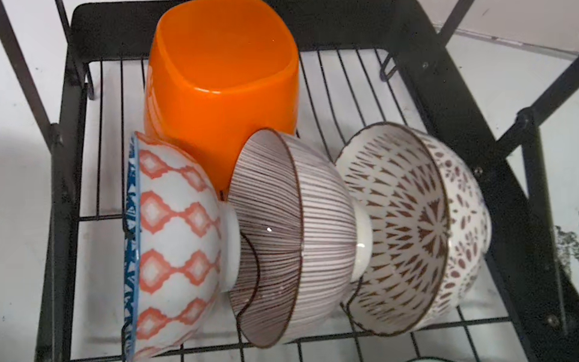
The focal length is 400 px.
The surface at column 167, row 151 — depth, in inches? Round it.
approx. 8 in

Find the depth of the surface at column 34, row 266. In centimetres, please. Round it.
approx. 25 cm

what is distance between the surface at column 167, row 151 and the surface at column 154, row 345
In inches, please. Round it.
approx. 3 in

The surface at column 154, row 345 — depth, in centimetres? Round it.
approx. 17 cm

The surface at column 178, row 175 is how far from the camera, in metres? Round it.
approx. 0.18 m

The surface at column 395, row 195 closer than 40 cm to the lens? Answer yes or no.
yes

